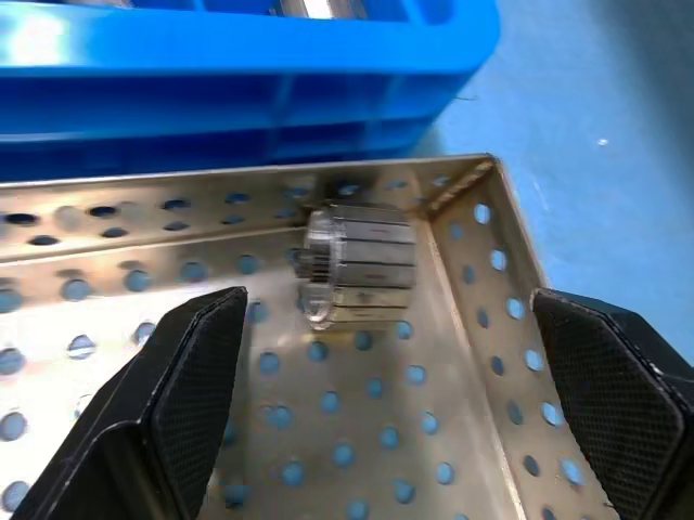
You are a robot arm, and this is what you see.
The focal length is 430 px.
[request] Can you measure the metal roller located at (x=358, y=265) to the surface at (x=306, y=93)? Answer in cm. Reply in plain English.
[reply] About 4.0 centimetres.
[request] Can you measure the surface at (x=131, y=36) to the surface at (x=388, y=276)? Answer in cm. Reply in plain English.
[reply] About 7.1 centimetres.
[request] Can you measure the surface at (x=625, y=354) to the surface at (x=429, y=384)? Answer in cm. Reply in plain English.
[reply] About 6.9 centimetres.
